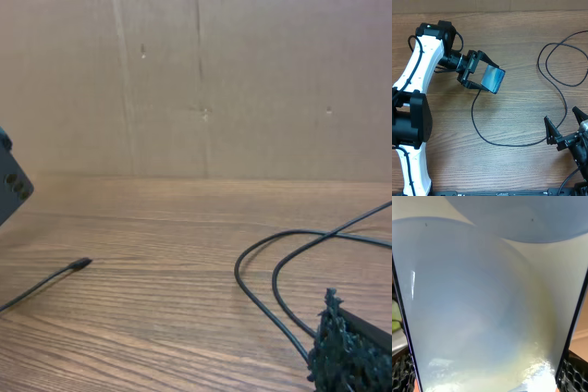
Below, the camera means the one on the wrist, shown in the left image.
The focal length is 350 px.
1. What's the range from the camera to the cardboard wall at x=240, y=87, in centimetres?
The depth is 58.6 cm.
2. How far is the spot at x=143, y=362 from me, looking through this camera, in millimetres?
The camera is 304 mm from the spot at x=143, y=362.
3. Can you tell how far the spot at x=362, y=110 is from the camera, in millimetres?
560 mm.
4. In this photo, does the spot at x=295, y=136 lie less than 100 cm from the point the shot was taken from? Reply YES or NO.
YES
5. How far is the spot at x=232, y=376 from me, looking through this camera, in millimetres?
292 mm or so.
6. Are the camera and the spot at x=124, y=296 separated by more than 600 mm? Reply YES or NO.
NO
